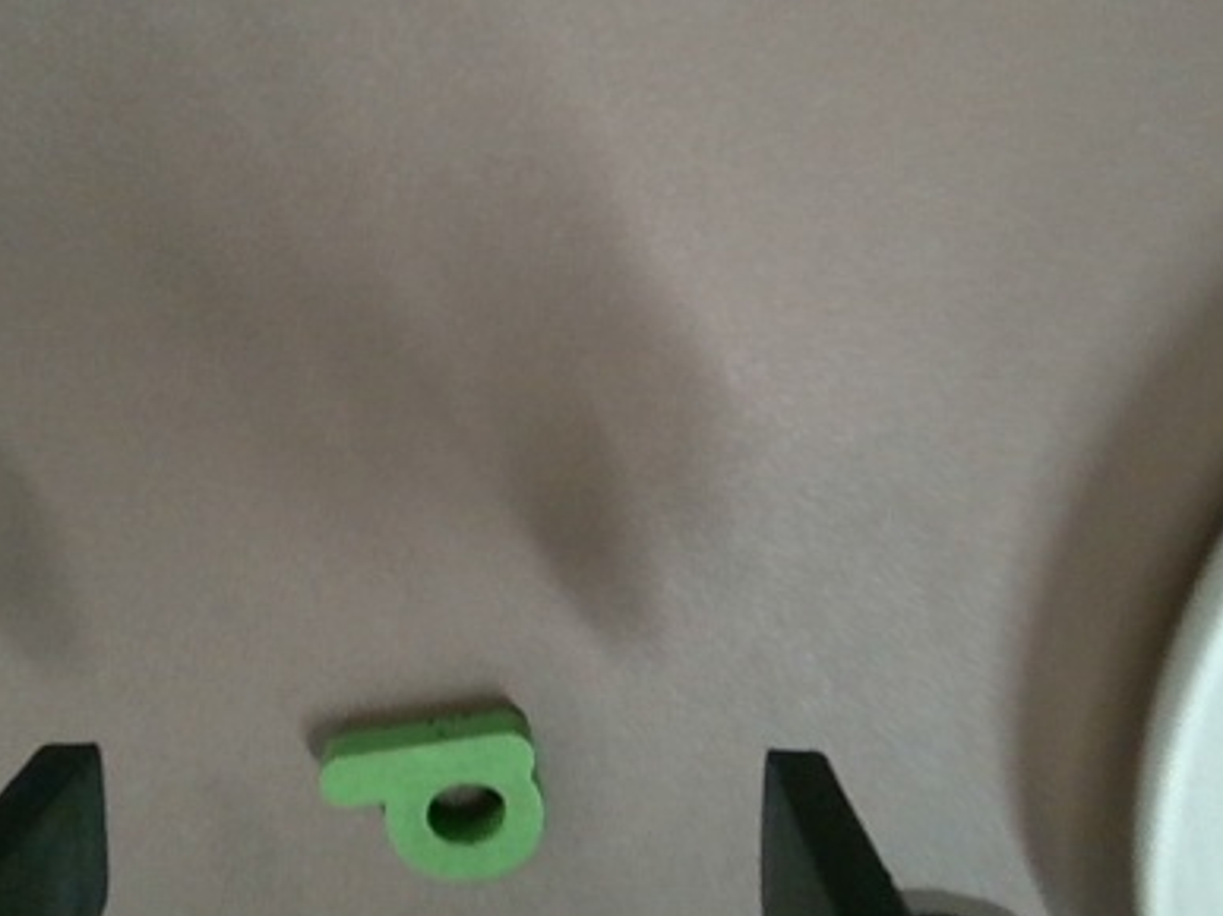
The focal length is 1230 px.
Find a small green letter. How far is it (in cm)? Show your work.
Position in the image: (437, 788)
Opposite edges: (418, 711), (446, 880)
Apparent size = √((446 − 418)² + (880 − 711)²) = 171 px
True size ≈ 2.6 cm
Distance = focal length × true size / apparent size = 1230 × 2.6 / 171 = 18.7 cm
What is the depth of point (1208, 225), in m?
0.172
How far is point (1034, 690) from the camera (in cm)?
18.6
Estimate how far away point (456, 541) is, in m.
0.175
